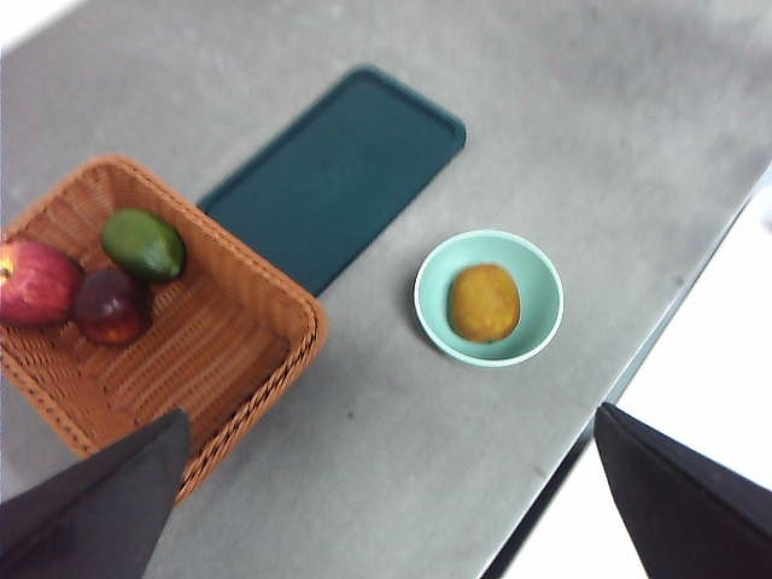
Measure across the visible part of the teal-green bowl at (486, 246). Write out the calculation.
True size ~ 12.3 cm
Edge pixels: (414, 298), (562, 298)
Size in the image = 562 - 414 = 148 px
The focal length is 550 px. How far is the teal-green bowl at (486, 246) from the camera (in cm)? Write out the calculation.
Distance from the camera = focal length * true size / size in the image = 550 * 12.3 / 148 = 45.7 cm
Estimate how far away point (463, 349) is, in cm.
47.8
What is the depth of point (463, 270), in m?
0.479
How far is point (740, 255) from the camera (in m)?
0.515
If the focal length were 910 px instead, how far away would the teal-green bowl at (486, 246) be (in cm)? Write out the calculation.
Distance from the camera = focal length * true size / size in the image = 910 * 12.3 / 148 = 75.6 cm
